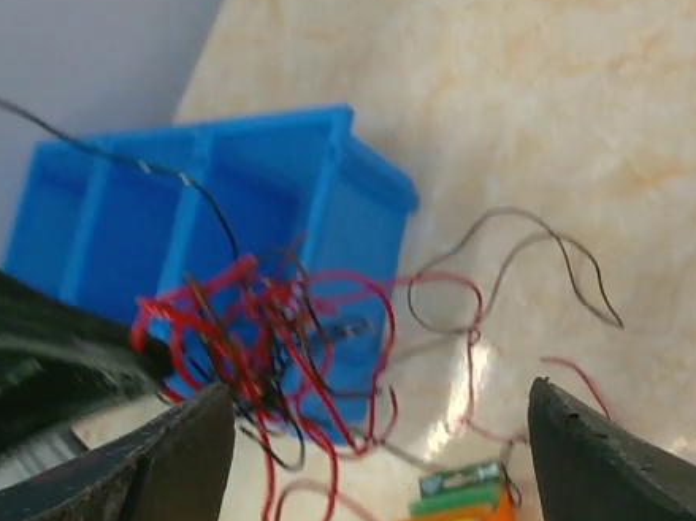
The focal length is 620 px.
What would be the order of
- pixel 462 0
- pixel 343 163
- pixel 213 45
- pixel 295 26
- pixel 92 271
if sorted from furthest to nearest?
pixel 213 45 → pixel 295 26 → pixel 92 271 → pixel 462 0 → pixel 343 163

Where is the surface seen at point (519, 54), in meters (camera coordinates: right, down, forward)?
(0.138, -0.165, 0.502)

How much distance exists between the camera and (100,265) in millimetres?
623

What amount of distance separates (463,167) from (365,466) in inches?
10.00

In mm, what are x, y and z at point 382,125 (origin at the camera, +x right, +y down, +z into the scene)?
(33, -121, 573)

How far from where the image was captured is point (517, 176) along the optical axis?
1.549 feet

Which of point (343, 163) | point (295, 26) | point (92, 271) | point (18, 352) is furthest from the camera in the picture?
point (295, 26)

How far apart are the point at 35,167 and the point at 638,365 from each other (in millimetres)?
656

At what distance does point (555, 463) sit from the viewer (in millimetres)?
118

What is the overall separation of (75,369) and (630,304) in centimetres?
33.6

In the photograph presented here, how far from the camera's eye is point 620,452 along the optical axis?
94 millimetres

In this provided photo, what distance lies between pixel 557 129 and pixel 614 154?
51 millimetres

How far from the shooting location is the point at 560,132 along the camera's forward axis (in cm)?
46.0

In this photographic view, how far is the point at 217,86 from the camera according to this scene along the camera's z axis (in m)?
0.748

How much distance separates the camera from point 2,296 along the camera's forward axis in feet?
0.632

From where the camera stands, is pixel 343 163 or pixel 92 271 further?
pixel 92 271

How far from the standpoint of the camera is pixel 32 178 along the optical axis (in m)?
0.724

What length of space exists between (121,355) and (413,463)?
0.323 meters

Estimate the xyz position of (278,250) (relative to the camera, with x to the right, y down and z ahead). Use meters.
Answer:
(-0.063, -0.008, 0.580)

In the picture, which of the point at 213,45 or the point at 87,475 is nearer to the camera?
the point at 87,475

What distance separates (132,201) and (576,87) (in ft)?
1.420

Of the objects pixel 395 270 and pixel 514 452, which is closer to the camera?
pixel 514 452

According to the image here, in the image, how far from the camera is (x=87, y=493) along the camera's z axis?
8.1 cm
